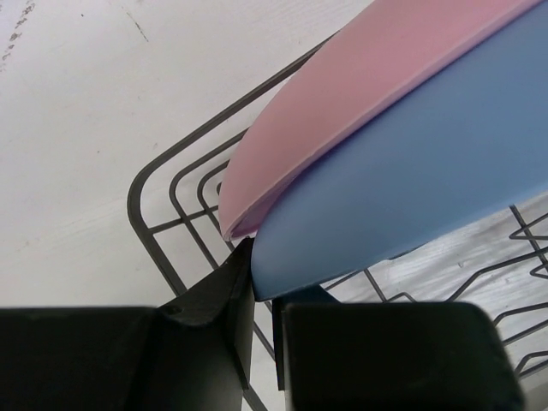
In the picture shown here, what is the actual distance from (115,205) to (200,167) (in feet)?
0.261

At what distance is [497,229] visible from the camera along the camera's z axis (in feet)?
0.873

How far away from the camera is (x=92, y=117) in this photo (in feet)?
0.859

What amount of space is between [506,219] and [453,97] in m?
0.255

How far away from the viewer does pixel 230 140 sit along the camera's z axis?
0.854ft

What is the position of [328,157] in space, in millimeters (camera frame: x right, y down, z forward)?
(12, -12, 77)

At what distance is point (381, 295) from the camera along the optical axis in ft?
0.919

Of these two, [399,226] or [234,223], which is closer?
[399,226]

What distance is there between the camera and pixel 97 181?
271 millimetres

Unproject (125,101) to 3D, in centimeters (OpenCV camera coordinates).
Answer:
(-11.7, -8.5, 25.9)

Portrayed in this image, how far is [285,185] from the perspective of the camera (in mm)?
90

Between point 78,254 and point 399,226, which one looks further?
point 78,254

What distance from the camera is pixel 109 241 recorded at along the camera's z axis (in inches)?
11.04

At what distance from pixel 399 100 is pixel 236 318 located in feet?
0.191

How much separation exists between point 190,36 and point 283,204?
21.5 cm

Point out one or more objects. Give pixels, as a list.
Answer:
- round pink plate (360, 86)

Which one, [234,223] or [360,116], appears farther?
[234,223]

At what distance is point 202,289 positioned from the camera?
8.9 centimetres
